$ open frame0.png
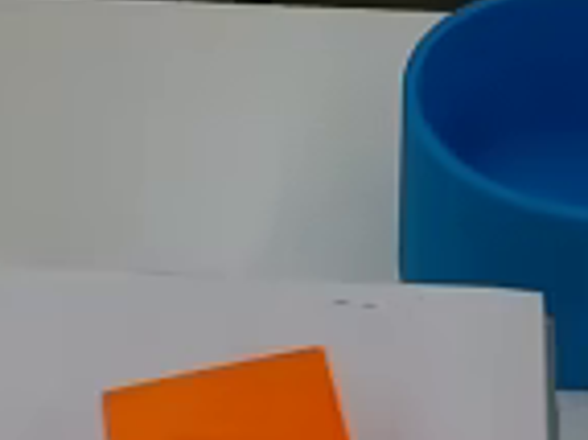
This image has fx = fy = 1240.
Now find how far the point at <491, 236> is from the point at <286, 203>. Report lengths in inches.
6.3in
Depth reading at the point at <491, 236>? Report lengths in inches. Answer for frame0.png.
19.7in
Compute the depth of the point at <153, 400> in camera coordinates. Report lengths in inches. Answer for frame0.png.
10.6in
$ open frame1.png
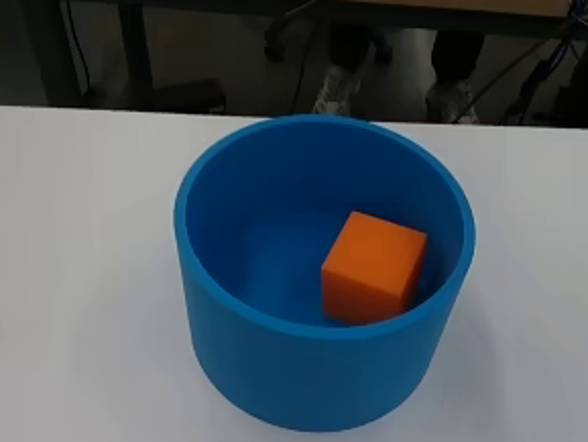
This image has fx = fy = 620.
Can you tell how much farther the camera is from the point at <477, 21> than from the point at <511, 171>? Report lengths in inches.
19.5in
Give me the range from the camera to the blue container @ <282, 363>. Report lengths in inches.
12.2in
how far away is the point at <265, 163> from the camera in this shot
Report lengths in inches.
15.9in
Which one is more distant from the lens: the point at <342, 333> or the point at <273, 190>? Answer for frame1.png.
the point at <273, 190>
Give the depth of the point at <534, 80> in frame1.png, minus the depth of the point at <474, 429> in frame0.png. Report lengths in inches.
28.8in
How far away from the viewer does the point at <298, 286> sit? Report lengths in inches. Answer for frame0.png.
13.9in
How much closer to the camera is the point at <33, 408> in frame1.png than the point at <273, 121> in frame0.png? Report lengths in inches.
12.7in
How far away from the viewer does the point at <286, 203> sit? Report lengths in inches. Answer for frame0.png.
25.1in
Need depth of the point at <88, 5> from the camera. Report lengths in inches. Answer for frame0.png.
30.4in
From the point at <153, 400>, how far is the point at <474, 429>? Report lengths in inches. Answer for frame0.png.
3.6in
